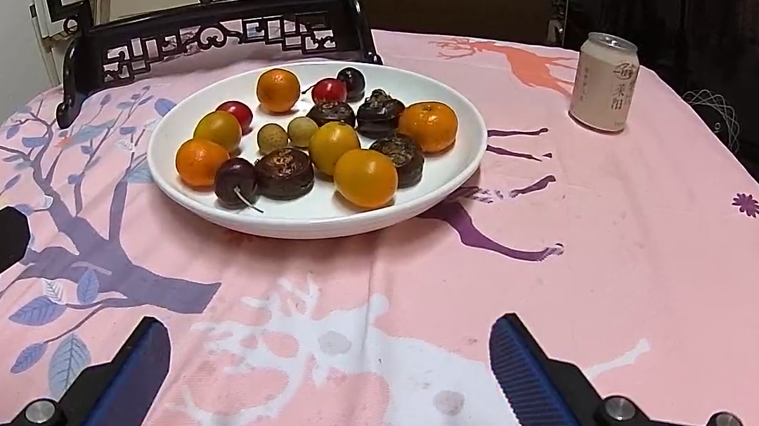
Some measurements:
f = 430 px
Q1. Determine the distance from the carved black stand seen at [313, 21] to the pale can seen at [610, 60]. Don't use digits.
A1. Three hundred forty-four millimetres.

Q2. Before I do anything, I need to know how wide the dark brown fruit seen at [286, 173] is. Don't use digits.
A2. Thirty-seven millimetres.

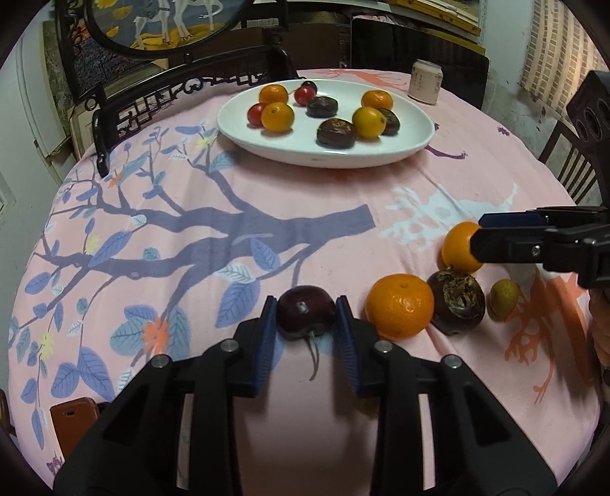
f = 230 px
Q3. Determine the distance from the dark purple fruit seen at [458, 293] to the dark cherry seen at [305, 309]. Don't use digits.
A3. Eighty-eight millimetres.

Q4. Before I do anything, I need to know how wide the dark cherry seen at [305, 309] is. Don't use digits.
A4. Twenty-nine millimetres.

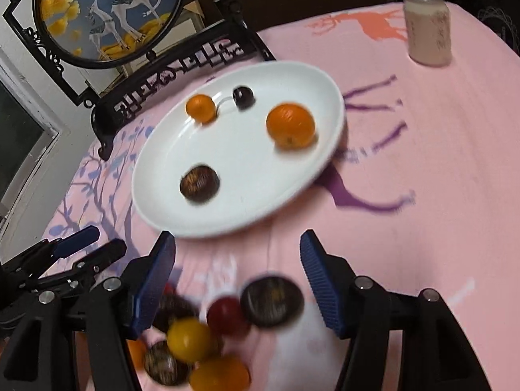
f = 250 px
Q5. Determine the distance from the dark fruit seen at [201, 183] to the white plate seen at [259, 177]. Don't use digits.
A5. Fifty-five millimetres.

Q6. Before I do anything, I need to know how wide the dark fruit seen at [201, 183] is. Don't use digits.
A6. Thirty-eight millimetres.

